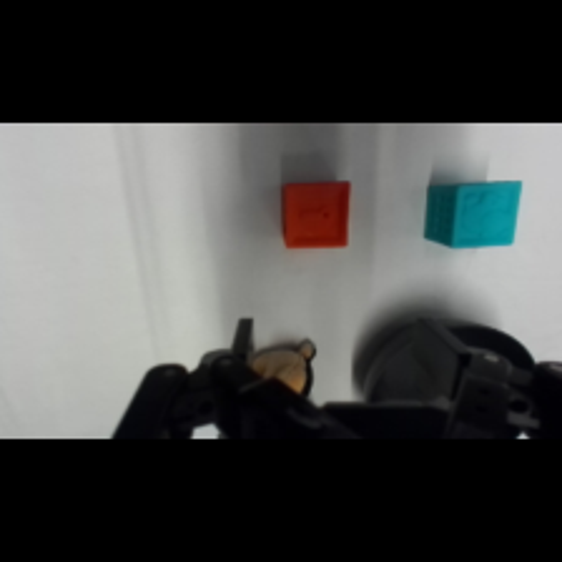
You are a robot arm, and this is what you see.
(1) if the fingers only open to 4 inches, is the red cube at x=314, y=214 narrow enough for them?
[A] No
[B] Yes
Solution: B
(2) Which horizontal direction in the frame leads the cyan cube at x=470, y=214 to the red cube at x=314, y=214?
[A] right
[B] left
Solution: B
